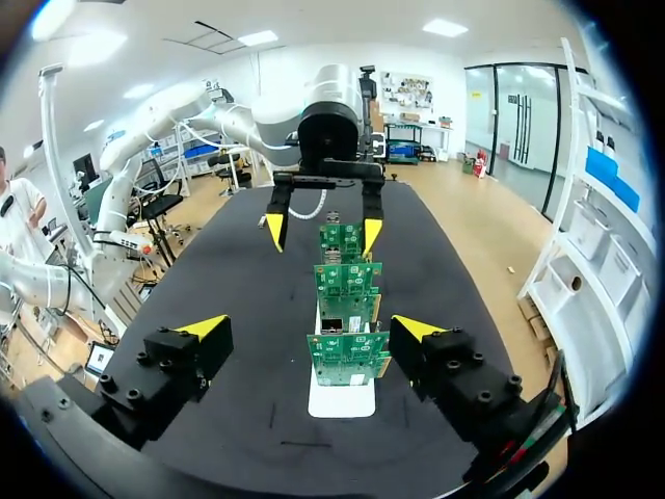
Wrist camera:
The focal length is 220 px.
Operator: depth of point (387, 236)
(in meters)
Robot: 0.499 m
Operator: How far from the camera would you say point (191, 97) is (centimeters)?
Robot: 45.8 cm
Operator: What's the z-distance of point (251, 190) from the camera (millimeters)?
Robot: 820 mm
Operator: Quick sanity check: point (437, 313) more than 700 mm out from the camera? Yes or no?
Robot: no
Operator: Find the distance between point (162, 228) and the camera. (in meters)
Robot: 2.068 m
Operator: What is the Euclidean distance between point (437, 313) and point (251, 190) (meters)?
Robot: 0.757 m
